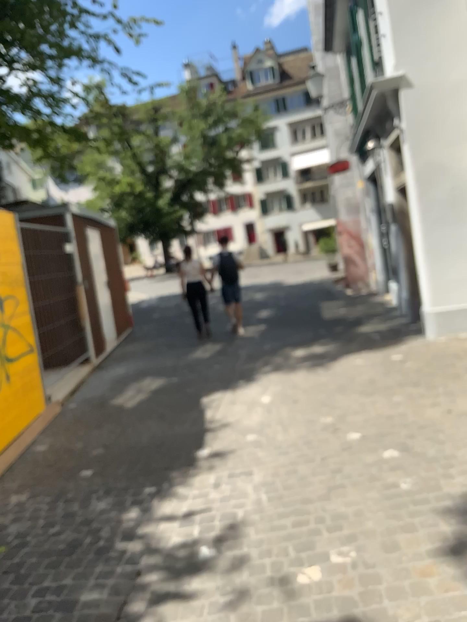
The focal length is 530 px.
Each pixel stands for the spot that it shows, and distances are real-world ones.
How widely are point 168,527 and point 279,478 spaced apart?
742mm

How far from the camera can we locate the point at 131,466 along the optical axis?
3.90m

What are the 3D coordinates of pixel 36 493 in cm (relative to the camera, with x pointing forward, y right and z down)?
(362, -136, 127)

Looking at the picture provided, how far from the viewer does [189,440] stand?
4.30 metres

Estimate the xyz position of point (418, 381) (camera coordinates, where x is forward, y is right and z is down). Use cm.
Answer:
(449, 157, 62)

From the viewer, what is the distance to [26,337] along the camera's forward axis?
4.99 metres

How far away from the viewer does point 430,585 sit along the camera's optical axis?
6.61 ft

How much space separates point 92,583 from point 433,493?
1.74m

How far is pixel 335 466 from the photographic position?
10.5 feet

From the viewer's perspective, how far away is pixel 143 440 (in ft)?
14.6

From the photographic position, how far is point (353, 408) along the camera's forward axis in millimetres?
4191

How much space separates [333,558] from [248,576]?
39 centimetres

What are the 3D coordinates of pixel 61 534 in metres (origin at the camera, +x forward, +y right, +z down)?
(3.03, -1.00, 1.30)

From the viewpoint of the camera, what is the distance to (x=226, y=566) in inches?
96.6

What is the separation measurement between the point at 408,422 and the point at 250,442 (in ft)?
3.81

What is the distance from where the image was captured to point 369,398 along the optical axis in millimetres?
4332
